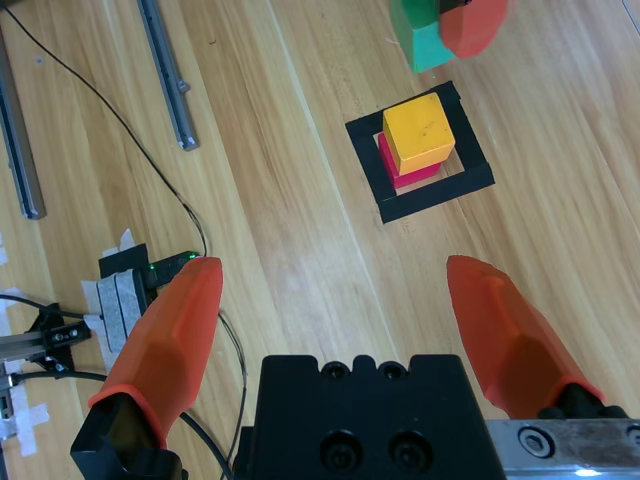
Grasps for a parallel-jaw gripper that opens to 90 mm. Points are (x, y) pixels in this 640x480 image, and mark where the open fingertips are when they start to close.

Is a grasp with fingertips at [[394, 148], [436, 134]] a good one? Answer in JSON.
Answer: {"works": false, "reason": "too_narrow"}

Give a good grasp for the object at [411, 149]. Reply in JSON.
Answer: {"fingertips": [[376, 154], [455, 127]]}

